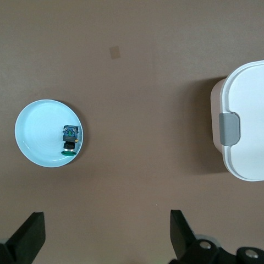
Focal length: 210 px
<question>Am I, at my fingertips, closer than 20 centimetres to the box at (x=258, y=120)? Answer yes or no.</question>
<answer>no</answer>
